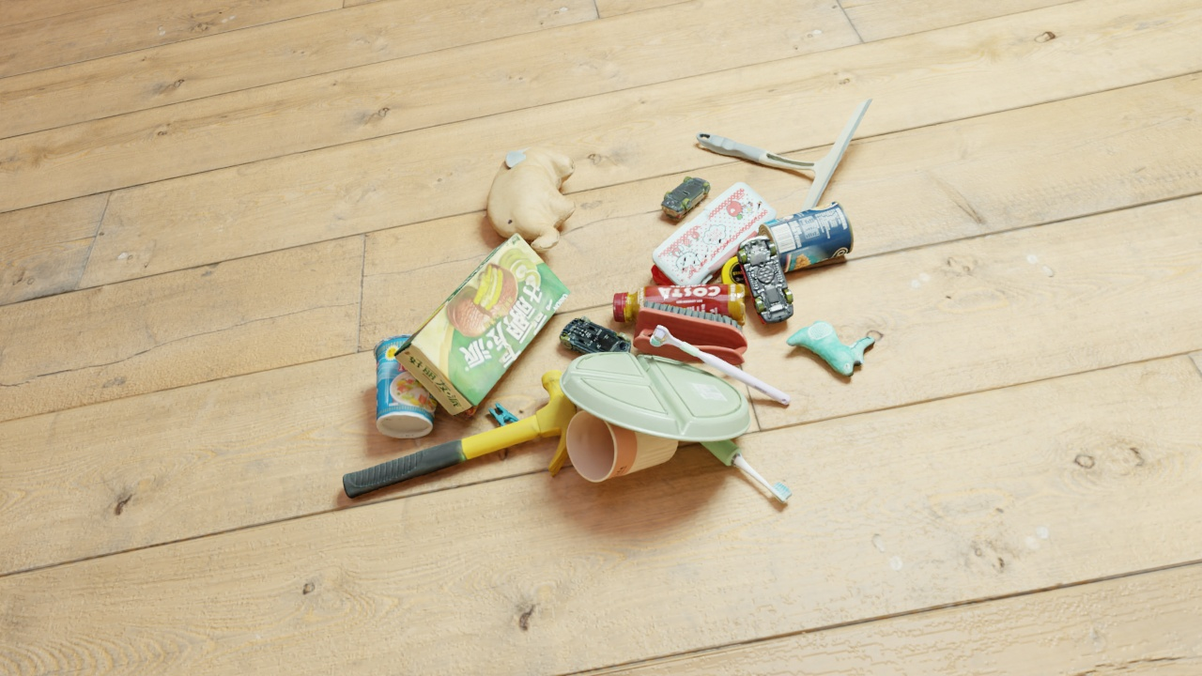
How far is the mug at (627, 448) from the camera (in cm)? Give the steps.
Edges: (569, 422), (673, 456)
True size across the view ≈ 12.8 cm
Apparent size = √((673 - 569)² + (456 - 422)²) = 109 px
Focal length ≈ 860 px
Distance = focal length × true size / apparent size = 860 × 12.8 / 109 = 101.0 cm
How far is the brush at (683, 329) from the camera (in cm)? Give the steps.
Edges: (634, 325), (747, 347)
True size across the view ≈ 14.7 cm
Apparent size = √((747 - 634)² + (347 - 325)²) = 115 px
Distance = focal length × true size / apparent size = 860 × 14.7 / 115 = 109.9 cm
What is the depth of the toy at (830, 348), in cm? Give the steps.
Edges: (801, 328), (862, 364)
True size across the view ≈ 9.0 cm
Apparent size = √((862 - 801)² + (364 - 328)²) = 71 px
Distance = focal length × true size / apparent size = 860 × 9.0 / 71 = 109.0 cm
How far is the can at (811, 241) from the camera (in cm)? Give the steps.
Edges: (759, 234), (843, 210)
True size across the view ≈ 12.1 cm
Apparent size = √((843 - 759)² + (234 - 210)²) = 87 px
Distance = focal length × true size / apparent size = 860 × 12.1 / 87 = 119.6 cm
